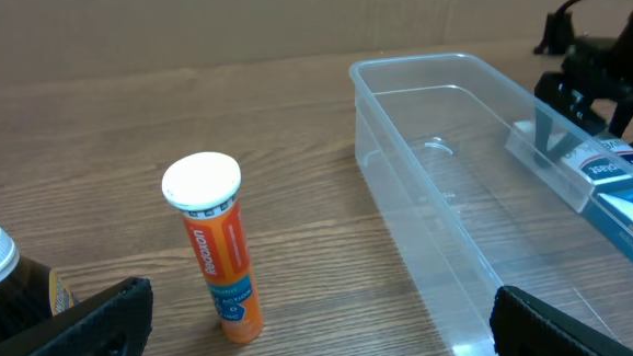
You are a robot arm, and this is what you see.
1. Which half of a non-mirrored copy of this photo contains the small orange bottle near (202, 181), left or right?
left
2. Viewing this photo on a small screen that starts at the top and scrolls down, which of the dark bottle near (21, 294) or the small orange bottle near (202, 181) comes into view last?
the dark bottle
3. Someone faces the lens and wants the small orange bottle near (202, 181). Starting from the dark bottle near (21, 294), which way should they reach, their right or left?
left
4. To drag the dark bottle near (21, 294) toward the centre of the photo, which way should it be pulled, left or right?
right
